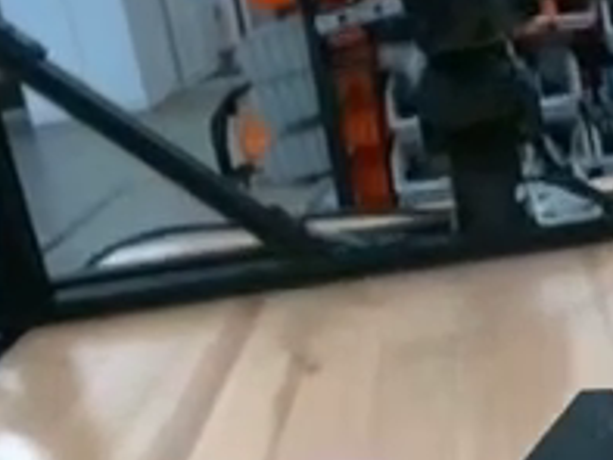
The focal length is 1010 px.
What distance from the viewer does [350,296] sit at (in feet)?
2.404

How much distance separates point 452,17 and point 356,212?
1.241 ft

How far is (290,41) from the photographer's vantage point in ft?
8.784

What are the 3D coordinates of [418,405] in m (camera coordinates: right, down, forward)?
(0.061, 0.094, 0.540)

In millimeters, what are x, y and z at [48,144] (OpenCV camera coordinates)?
(-981, -334, 4291)

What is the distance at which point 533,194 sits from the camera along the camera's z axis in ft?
2.518

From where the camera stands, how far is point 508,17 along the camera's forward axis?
550 millimetres

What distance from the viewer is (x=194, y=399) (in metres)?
0.617

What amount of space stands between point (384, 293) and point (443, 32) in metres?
0.227

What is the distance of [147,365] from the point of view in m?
0.690

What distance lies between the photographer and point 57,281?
2.773 ft

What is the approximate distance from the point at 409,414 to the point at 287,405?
0.252 feet

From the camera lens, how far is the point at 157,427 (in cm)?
59.1

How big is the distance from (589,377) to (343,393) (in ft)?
0.461

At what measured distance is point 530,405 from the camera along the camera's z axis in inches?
20.09

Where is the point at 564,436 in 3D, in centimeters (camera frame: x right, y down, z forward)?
(2.3, 1.9, 8.8)
